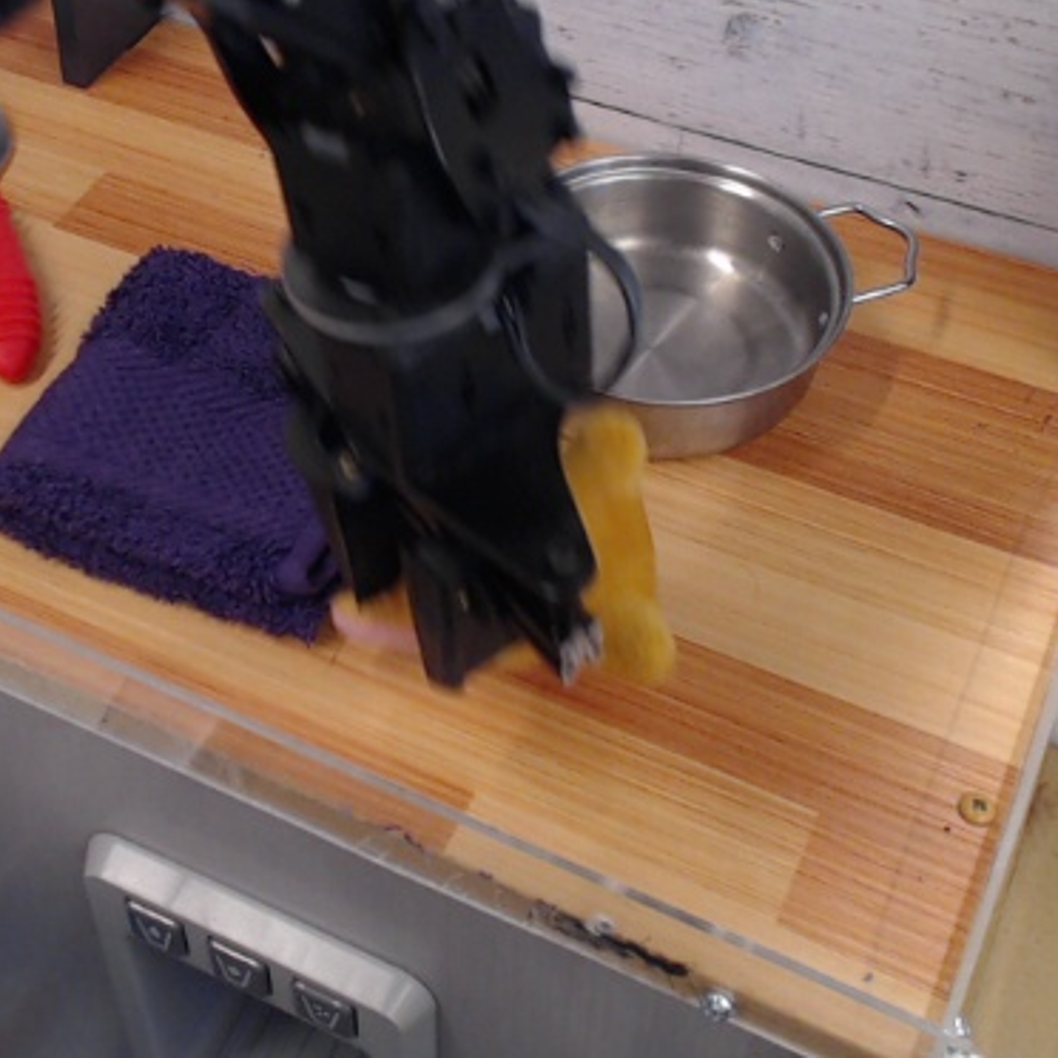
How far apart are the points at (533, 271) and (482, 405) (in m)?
0.030
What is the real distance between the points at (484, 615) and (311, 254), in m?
0.087
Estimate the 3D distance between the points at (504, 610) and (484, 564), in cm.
1.1
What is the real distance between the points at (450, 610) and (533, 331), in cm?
5.7
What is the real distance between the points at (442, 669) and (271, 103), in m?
0.135
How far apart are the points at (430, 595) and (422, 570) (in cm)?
0.6
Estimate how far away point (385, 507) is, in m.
0.378
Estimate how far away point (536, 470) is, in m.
0.325
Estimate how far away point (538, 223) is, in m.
0.307
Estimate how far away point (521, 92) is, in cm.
27.5
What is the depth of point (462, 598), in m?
0.332
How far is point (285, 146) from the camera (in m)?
0.279
